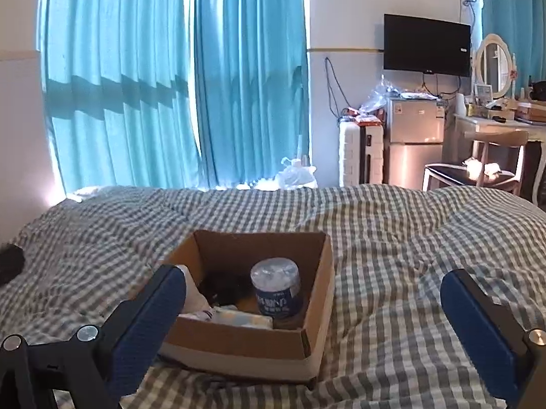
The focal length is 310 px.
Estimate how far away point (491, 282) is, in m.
0.374
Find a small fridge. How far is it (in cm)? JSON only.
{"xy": [414, 123], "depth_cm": 204.3}
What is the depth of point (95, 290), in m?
0.370
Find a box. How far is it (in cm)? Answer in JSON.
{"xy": [288, 354], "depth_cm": 27.4}
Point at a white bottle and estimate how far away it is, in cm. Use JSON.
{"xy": [277, 281], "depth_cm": 36.8}
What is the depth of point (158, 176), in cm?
178.6
